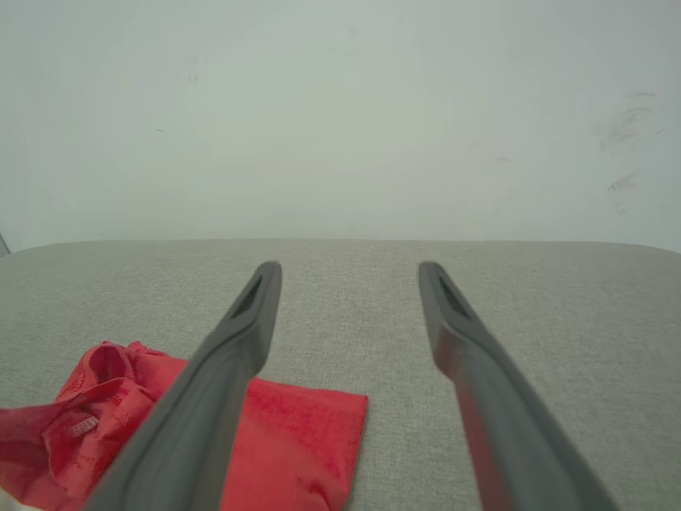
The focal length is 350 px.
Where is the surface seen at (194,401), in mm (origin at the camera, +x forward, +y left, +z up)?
(67, 28, -28)

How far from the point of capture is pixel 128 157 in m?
0.757

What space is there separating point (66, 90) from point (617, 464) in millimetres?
1014

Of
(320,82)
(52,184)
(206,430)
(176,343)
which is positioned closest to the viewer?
(206,430)

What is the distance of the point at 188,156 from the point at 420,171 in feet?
1.555

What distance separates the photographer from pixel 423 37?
0.545 metres

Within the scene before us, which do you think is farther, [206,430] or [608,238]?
[608,238]

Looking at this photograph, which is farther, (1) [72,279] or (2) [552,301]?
(1) [72,279]

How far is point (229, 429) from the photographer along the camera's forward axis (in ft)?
0.235

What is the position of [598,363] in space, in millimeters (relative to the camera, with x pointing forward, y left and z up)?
(260, -199, -83)

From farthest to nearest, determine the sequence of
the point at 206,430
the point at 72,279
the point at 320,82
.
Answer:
the point at 320,82 → the point at 72,279 → the point at 206,430

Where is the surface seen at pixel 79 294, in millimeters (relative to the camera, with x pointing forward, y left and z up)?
(429, 322, -48)

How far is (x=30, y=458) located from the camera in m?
0.189

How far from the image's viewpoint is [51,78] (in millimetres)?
707

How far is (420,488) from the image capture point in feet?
0.647

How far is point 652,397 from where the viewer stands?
0.753 ft

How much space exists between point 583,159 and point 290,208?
0.546 m

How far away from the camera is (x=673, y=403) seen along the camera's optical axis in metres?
0.224

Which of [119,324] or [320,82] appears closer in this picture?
[119,324]

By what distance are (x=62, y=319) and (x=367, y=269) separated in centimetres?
34.2

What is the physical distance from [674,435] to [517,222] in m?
0.492

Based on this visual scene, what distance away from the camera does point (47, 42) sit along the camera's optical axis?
67.2 centimetres

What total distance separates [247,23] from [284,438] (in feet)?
2.119
